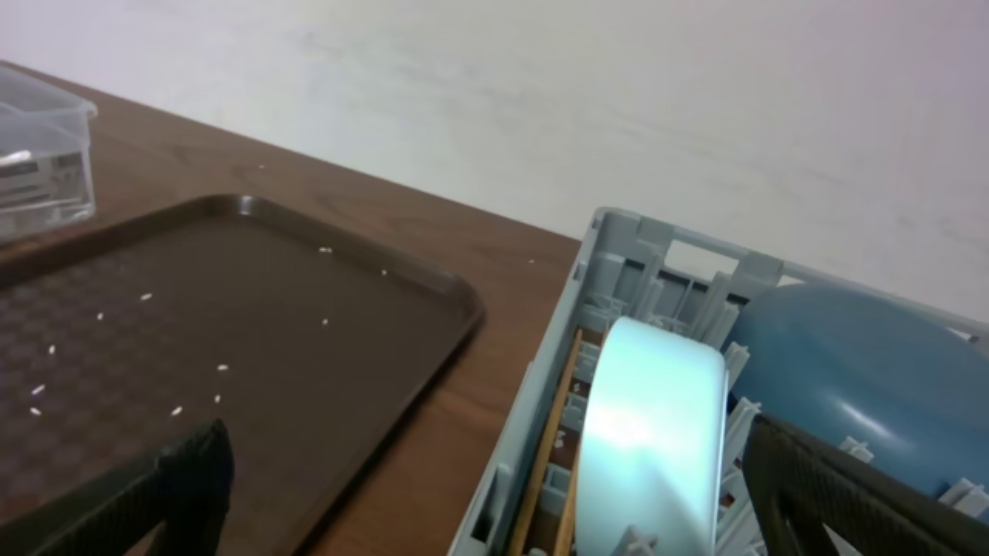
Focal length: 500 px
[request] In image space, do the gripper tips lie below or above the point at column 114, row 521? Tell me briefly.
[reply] The gripper tips appear above the point at column 114, row 521 in the shot.
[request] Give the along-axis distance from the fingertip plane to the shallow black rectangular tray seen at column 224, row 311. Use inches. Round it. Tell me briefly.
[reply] Still 10 in.
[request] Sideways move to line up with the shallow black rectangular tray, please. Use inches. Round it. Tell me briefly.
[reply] From here, 8 in left.
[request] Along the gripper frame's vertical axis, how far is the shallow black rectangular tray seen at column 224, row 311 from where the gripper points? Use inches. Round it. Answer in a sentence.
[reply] It's 4 in down in the gripper's frame.
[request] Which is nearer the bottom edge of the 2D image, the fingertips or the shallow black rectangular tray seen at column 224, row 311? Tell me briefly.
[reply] The fingertips are nearer the bottom of the 2D image than the shallow black rectangular tray seen at column 224, row 311.
